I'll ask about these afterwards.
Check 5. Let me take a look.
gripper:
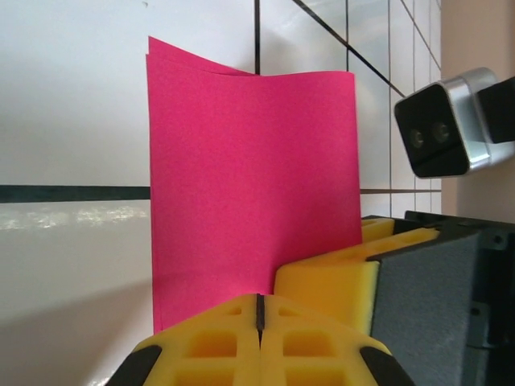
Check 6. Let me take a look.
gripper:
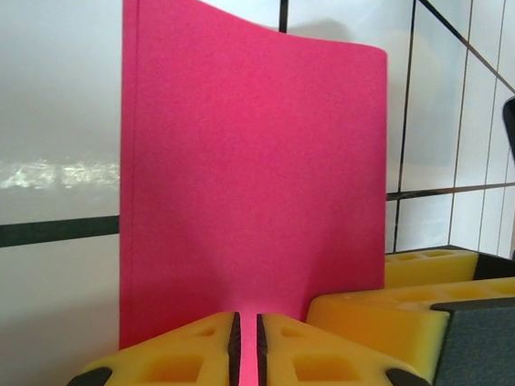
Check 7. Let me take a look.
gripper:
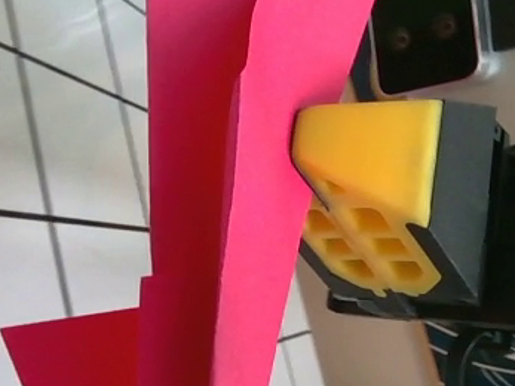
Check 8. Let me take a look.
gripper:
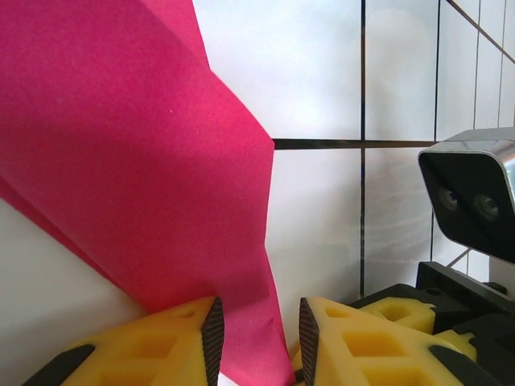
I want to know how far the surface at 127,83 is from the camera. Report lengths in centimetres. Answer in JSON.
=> {"answer_cm": 7.4}
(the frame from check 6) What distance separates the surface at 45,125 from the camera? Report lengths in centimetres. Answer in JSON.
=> {"answer_cm": 6.4}
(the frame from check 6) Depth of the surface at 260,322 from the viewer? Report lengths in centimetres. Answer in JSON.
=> {"answer_cm": 8.4}
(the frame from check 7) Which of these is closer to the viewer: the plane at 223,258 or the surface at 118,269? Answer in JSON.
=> {"answer": "plane at 223,258"}
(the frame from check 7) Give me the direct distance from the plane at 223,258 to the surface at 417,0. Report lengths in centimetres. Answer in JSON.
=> {"answer_cm": 14.6}
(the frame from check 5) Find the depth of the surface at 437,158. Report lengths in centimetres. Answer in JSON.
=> {"answer_cm": 14.5}
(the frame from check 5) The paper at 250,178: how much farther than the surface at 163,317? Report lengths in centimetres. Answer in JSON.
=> {"answer_cm": 2.6}
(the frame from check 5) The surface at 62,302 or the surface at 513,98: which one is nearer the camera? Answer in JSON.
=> {"answer": "surface at 62,302"}
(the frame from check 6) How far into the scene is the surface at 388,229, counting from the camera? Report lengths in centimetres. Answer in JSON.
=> {"answer_cm": 18.1}
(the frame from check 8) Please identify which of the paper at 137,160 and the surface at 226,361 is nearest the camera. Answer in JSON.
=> {"answer": "paper at 137,160"}
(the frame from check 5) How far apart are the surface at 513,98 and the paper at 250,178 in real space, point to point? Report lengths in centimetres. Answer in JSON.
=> {"answer_cm": 10.5}
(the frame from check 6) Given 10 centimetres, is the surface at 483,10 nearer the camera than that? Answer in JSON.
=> {"answer": false}
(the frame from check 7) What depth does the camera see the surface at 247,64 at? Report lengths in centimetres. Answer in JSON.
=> {"answer_cm": 13.3}
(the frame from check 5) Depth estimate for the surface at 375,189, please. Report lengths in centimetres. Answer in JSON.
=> {"answer_cm": 26.3}
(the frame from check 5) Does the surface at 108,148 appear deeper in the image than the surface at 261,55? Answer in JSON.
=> {"answer": false}
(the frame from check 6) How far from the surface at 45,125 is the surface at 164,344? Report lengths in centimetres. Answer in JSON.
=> {"answer_cm": 4.8}
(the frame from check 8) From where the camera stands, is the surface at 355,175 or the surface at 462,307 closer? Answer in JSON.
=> {"answer": "surface at 462,307"}
